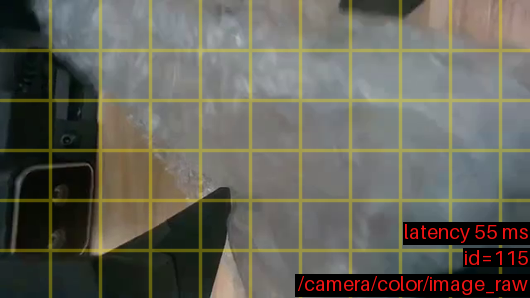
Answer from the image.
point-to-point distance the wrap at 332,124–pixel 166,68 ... 10 cm.
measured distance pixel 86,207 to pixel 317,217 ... 11 cm.
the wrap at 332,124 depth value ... 15 cm.
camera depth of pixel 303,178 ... 14 cm.
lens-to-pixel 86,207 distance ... 13 cm.
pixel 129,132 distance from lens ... 15 cm.
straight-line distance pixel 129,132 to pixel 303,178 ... 10 cm.
